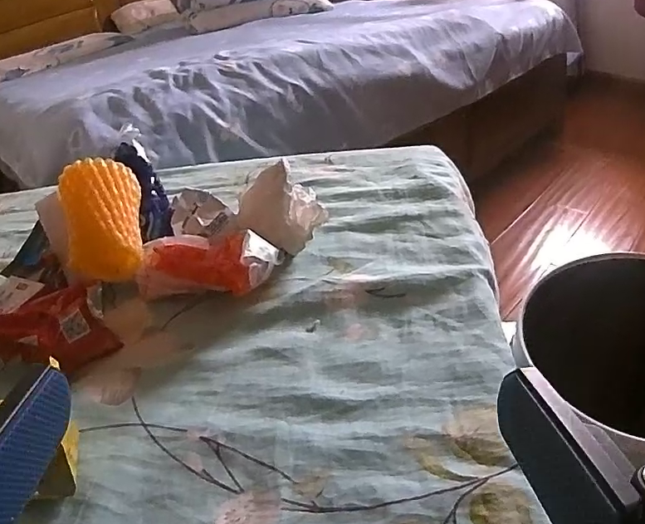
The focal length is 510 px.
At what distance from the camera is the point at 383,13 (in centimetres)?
170.1

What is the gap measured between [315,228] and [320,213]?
0.05m

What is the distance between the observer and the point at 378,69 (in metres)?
0.98

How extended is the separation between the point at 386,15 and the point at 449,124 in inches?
26.00

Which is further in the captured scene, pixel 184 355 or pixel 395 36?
pixel 395 36

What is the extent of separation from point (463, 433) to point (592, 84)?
278.2 cm

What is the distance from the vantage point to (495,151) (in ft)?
4.86

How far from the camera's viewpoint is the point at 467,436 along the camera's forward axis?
238 mm

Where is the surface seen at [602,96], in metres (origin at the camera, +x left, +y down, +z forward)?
(-1.431, -0.796, 2.212)

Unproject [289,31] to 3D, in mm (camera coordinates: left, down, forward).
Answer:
(94, -701, 1446)

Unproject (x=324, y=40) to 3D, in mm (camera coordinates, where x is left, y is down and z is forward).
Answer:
(-8, -451, 978)

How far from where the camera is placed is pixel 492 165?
1.51m

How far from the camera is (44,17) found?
213.4 centimetres

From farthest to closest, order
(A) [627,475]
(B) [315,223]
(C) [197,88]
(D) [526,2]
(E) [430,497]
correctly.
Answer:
(D) [526,2] > (C) [197,88] > (B) [315,223] > (E) [430,497] > (A) [627,475]

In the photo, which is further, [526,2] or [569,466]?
[526,2]

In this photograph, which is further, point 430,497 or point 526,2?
point 526,2

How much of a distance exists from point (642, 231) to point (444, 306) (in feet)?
4.00

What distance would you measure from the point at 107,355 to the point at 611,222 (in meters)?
1.38

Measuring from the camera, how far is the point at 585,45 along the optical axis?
7.604 feet

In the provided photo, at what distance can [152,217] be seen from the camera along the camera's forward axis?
395mm

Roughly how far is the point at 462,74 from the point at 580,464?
124.8cm

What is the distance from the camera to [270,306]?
34.8 centimetres

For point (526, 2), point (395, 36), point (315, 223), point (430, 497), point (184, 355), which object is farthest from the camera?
point (526, 2)
